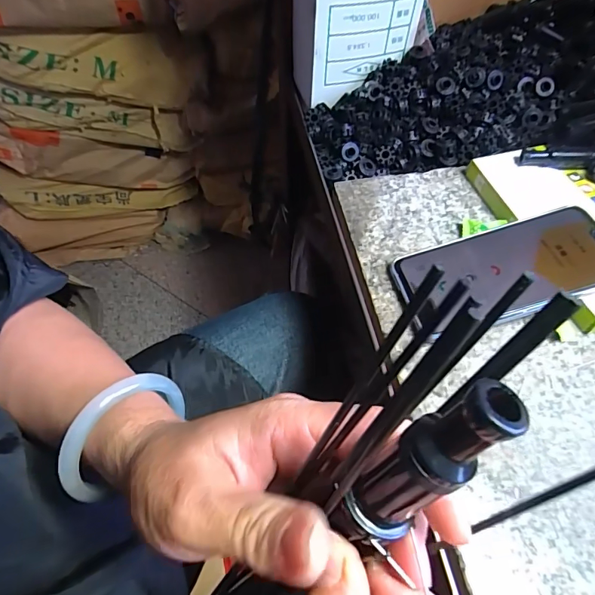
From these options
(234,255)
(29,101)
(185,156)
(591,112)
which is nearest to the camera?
(591,112)

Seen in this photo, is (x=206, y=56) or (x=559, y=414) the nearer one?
(x=559, y=414)

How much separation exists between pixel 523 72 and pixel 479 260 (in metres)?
0.268

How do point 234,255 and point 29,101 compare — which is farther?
point 234,255

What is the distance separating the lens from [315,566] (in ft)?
0.389

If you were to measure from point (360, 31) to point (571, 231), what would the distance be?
0.281 metres

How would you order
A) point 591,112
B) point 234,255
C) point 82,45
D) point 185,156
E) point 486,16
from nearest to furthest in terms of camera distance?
point 591,112 < point 486,16 < point 82,45 < point 185,156 < point 234,255

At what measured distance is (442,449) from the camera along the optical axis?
4.20 inches

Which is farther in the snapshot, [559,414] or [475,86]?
[475,86]

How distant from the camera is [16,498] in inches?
8.43

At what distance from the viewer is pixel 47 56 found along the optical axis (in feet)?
2.826

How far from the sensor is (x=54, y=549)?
242 millimetres

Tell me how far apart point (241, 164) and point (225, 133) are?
4.84 inches

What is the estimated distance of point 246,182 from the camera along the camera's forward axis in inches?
47.86

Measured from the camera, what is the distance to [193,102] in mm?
893

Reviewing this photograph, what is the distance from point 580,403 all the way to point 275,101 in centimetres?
89.6

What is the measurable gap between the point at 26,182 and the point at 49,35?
454 millimetres

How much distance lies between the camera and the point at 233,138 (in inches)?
42.96

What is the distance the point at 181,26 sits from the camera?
0.764 m

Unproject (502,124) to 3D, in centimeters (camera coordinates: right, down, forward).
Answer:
(20.3, -17.2, 42.1)

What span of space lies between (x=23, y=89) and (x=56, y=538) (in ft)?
3.431

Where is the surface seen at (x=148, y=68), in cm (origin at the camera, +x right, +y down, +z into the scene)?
(-32.2, -49.5, 89.1)

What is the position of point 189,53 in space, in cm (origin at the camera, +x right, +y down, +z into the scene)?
(-22.8, -51.5, 87.1)
